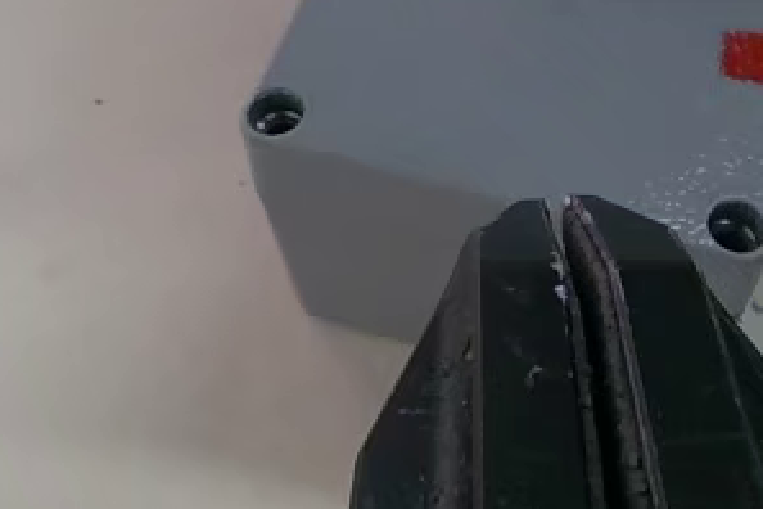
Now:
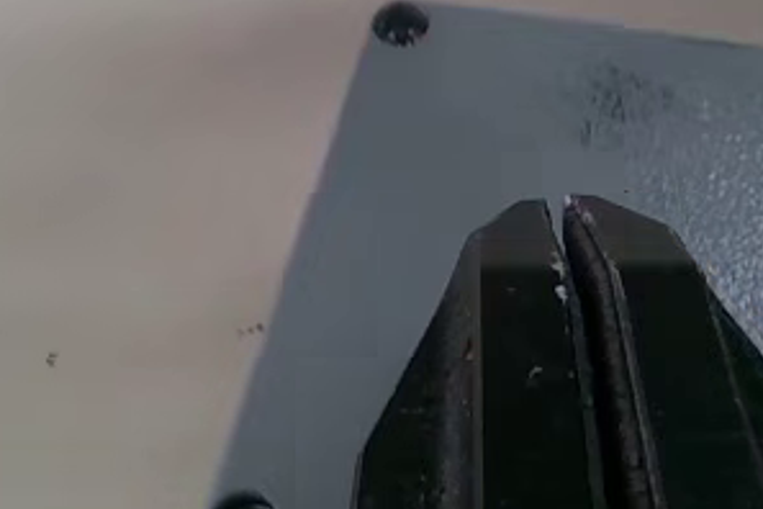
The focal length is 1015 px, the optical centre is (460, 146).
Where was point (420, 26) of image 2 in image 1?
out of view
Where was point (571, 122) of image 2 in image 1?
out of view
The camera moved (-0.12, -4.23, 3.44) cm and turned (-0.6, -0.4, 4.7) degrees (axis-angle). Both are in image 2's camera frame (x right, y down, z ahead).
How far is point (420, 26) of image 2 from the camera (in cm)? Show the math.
Match in image 1: out of view, so can't triangulate
Estimated depth ≈ 13.4 cm
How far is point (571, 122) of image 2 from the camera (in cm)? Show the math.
Match in image 1: out of view, so can't triangulate
Estimated depth ≈ 12.5 cm
